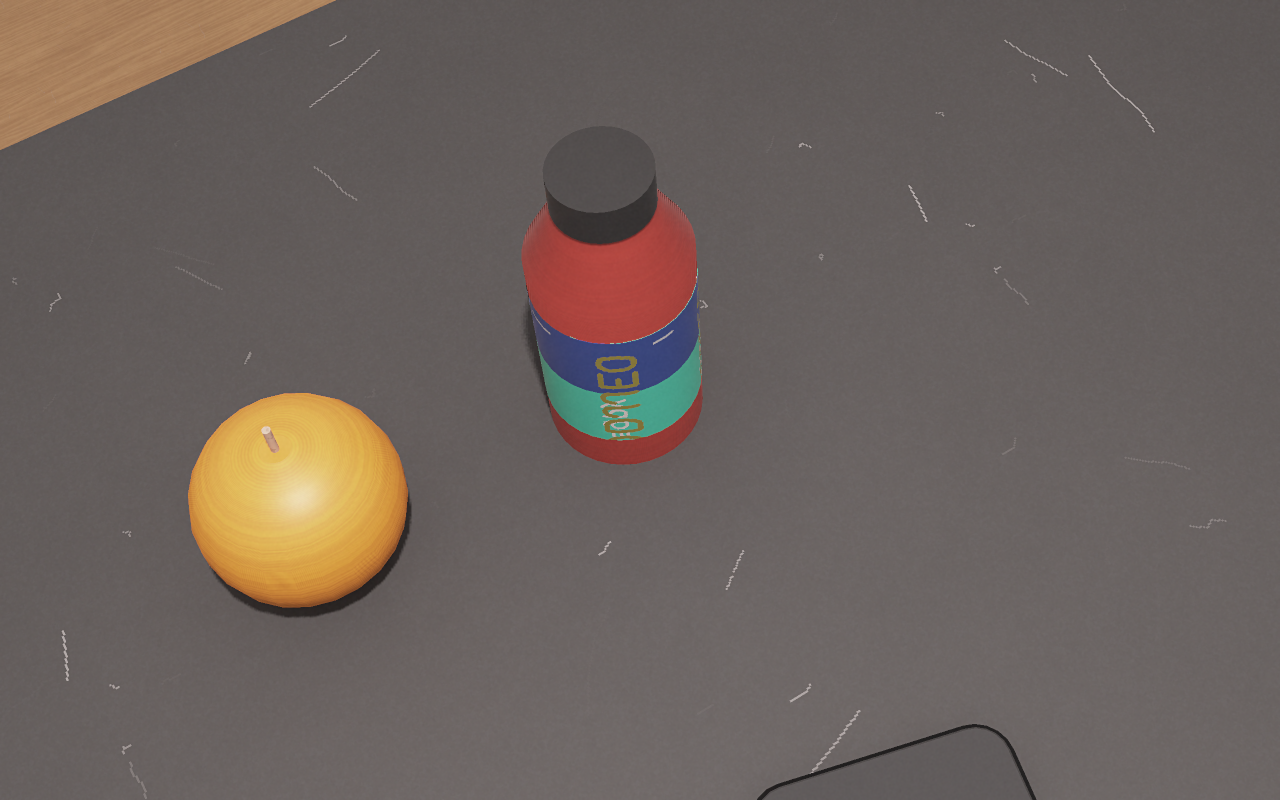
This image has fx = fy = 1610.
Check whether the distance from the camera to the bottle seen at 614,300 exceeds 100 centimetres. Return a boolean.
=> False
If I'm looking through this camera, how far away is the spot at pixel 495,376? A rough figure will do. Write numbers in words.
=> Fifty-three centimetres.
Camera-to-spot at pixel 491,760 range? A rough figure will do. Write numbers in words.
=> Forty-six centimetres.
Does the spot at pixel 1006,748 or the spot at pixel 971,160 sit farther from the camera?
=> The spot at pixel 971,160.
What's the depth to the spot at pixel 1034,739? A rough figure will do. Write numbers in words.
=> Forty-five centimetres.
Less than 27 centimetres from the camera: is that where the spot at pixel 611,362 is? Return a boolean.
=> False
